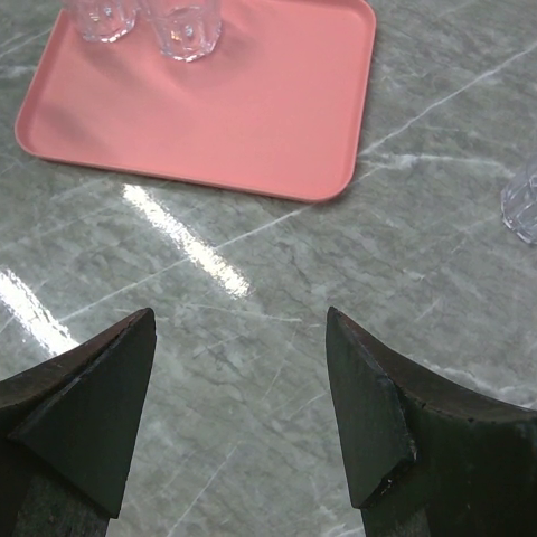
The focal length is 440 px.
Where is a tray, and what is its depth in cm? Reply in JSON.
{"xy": [261, 116], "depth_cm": 39.8}
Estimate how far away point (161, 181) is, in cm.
38.8
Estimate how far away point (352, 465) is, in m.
0.106
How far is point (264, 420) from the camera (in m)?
0.329
